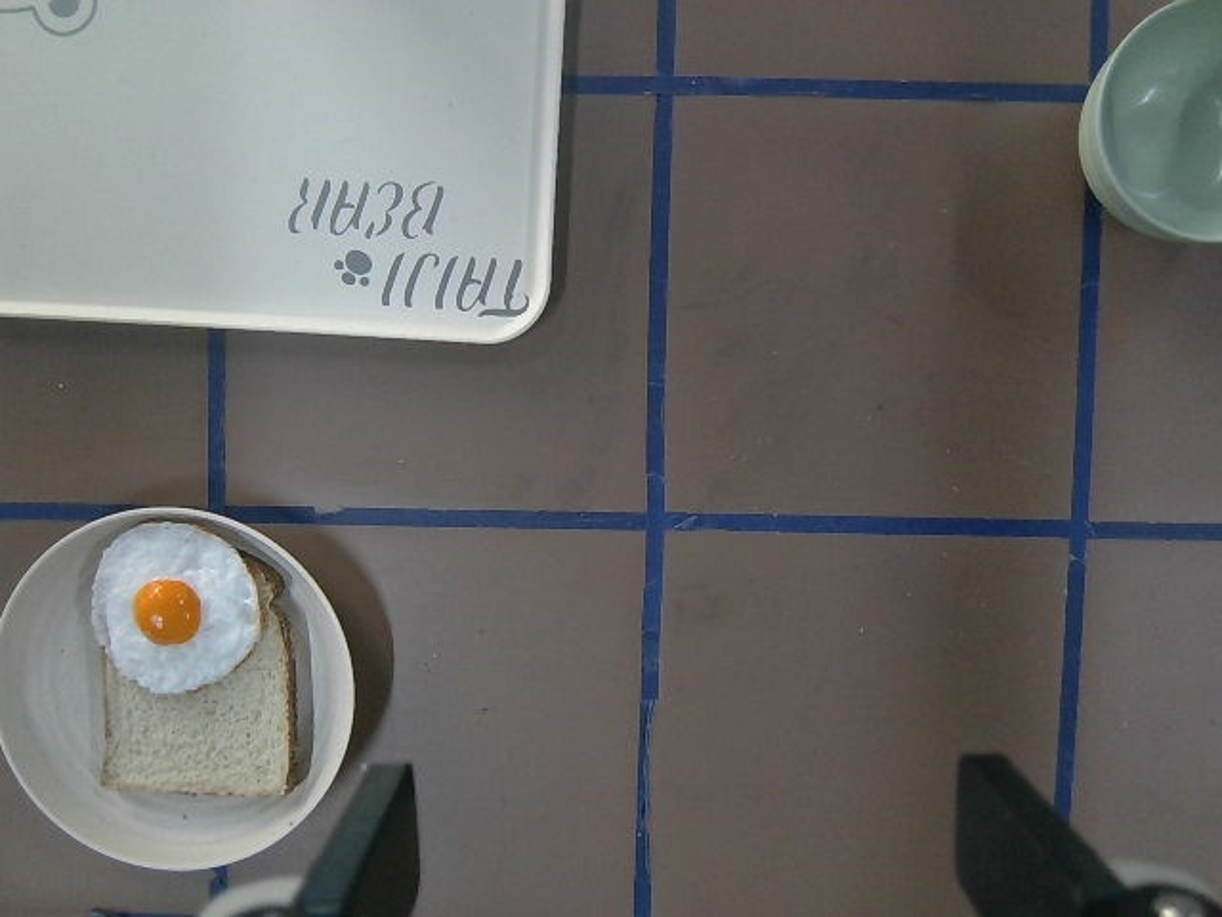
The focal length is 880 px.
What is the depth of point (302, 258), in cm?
48.8
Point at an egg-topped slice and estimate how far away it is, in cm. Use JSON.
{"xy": [176, 600], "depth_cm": 46.9}
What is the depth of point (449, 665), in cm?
50.4
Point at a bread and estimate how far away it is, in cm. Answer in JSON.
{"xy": [222, 736], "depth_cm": 48.8}
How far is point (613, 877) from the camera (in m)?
0.51
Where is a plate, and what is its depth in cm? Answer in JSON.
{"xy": [52, 726], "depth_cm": 49.5}
